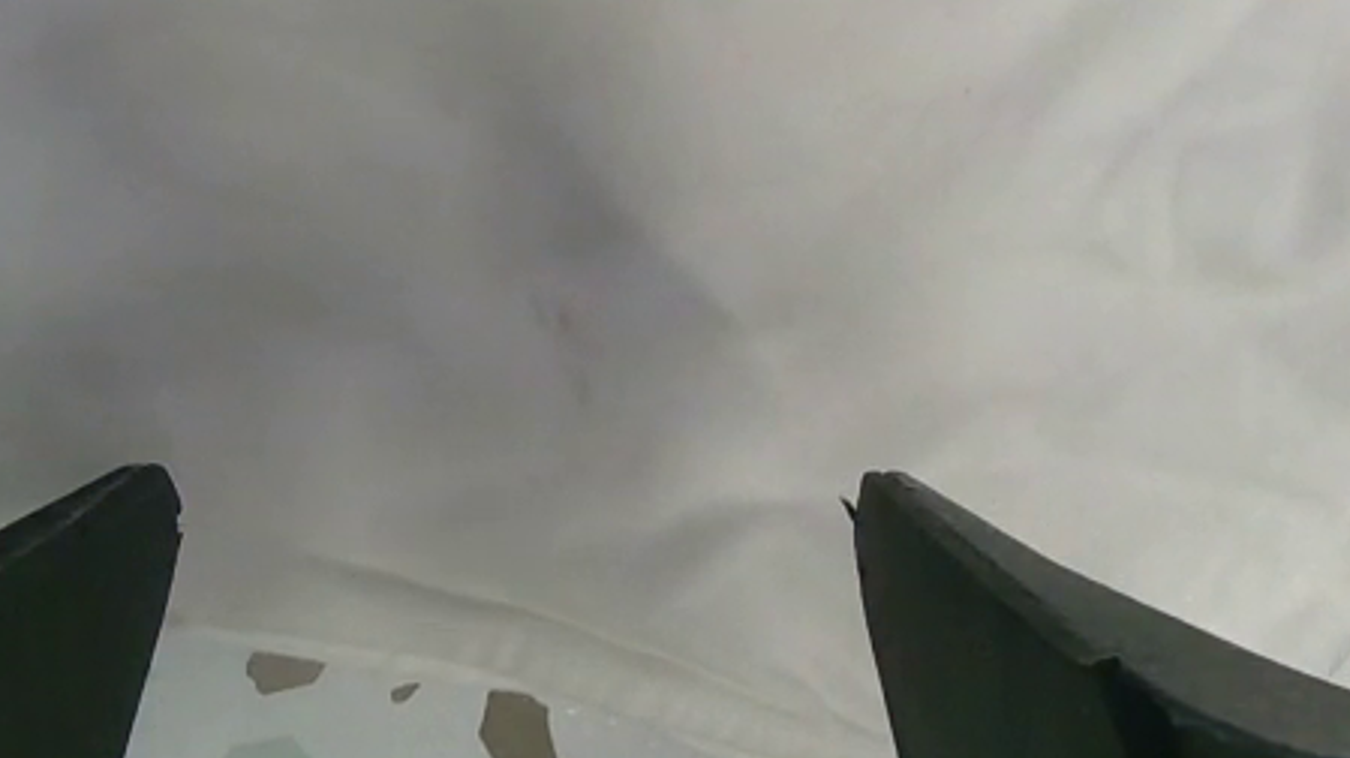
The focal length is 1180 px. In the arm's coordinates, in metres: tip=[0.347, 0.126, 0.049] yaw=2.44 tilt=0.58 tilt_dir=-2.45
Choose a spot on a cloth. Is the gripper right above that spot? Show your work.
Cloth: pixel (602, 64)
Going straight down, the gripper lands at: (496, 394)
Error right in the picture ≈ 0.014 m
Error up in the picture ≈ 0.051 m
Picture right, in the arm's axes = (cos(yaw), sin(yaw)) = (cos(2.44), sin(2.44)) = (-0.764, 0.645)
Picture up, in the arm's axes = (-sin(yaw), cos(yaw)) = (-0.645, -0.764)
Move = error right × picture right + error up × picture up = 0.014 × (-0.764, 0.645) + 0.051 × (-0.645, -0.764) = (-0.044, -0.030) m
Goal = tip + move = (0.347, 0.126) + (-0.044, -0.030) = (0.303, 0.096) m
Length of the move = √((-0.044)² + (-0.030)²) = 0.053 m
Lined up (within 0.02 m)? 0.053 ≥ 0.02, so no
